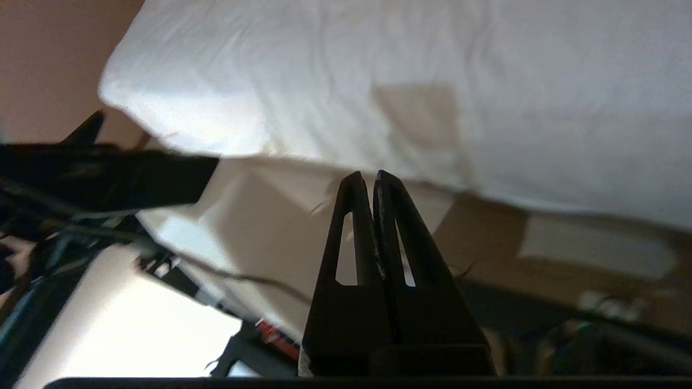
What distance is there between the spot at pixel x=558, y=109 and the spot at pixel x=528, y=219? [cm]
Best guess: 52.3 cm.
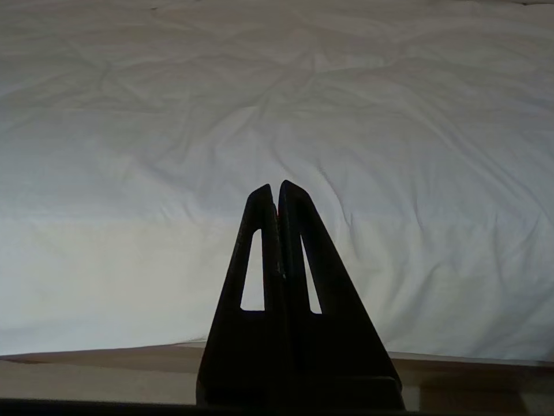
What distance is there between the spot at pixel x=7, y=351 and the spot at pixel x=501, y=91? [cm]
Best guess: 76.6 cm.
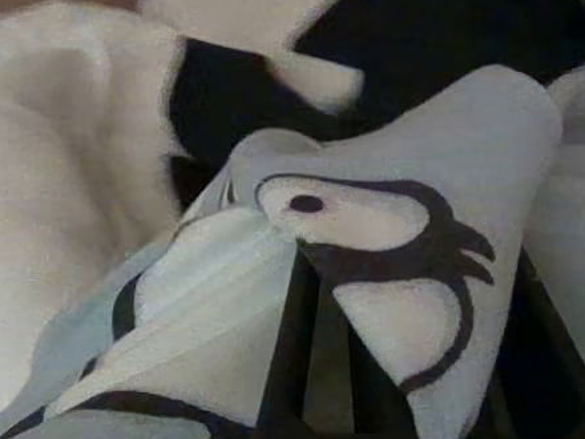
What distance is there between the spot at pixel x=221, y=88 and the spot at pixel x=359, y=33? [cm]
Best guess: 15.7 cm.
